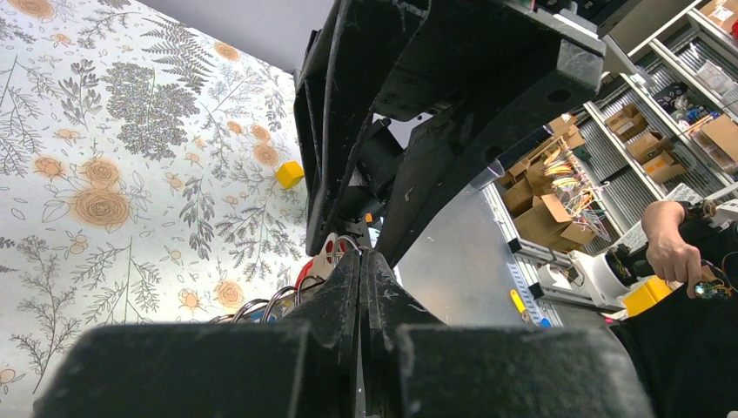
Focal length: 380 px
Measure the sideways offset of the small yellow cube from the jaws. Give it in centimetres. Left: 10.4 cm.
Guess how far the small yellow cube is from the lens. Give it in centimetres. 49.8 cm.
